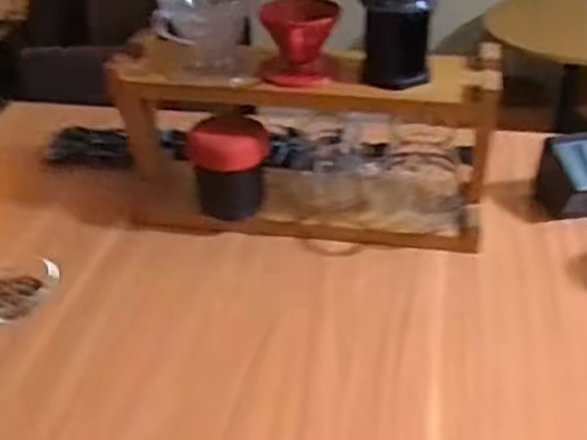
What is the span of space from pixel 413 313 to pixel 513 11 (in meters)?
1.900

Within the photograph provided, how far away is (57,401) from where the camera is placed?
686 millimetres

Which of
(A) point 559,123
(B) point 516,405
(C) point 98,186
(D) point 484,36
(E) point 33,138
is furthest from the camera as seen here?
(A) point 559,123

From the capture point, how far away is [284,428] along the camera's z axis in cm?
65.6

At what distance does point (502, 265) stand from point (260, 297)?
0.911ft

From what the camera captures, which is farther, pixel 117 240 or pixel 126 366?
pixel 117 240

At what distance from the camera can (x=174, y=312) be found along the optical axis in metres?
0.784

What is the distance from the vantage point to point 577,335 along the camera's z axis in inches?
28.88

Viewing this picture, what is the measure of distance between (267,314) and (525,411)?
0.905 feet

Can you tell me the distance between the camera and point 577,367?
2.300 feet

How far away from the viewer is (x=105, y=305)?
796 millimetres

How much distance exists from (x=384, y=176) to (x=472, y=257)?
14.8 centimetres

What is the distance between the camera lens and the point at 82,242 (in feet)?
2.918

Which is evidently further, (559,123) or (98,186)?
(559,123)

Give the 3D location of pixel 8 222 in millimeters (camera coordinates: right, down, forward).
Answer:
(-368, 4, 939)

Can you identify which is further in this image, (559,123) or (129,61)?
(559,123)

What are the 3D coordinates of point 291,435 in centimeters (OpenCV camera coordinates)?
(-0.2, 19.2, 64.9)

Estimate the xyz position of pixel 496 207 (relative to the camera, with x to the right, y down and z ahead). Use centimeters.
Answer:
(25.5, -1.6, 91.0)

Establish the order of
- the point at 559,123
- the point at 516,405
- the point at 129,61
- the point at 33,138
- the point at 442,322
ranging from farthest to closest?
1. the point at 559,123
2. the point at 33,138
3. the point at 129,61
4. the point at 442,322
5. the point at 516,405

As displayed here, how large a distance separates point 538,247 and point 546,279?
66mm

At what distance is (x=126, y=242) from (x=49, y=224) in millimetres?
119

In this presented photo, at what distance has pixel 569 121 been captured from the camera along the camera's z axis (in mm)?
2679

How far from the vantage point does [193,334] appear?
75.4cm
